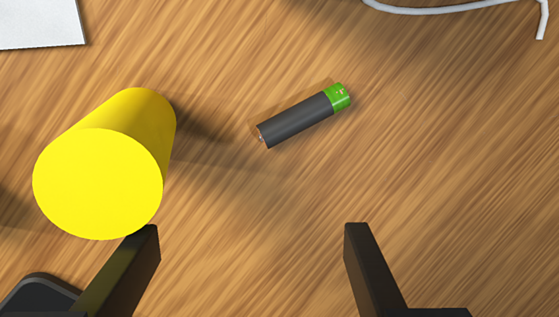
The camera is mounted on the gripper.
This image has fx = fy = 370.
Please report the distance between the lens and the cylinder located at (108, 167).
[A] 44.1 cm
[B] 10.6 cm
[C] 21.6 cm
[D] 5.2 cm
B
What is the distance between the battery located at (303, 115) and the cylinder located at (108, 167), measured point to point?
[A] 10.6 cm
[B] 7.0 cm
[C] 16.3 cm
A
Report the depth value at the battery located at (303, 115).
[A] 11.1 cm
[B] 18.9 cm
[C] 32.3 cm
B
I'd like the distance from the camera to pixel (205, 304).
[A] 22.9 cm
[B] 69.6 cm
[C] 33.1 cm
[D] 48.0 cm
A
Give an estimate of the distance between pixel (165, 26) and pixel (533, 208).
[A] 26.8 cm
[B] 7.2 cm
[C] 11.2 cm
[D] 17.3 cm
A
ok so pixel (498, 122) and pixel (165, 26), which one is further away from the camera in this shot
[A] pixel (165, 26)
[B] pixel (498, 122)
B
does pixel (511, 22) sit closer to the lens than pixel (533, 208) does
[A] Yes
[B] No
A
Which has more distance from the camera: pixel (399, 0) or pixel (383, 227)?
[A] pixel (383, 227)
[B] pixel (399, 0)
A
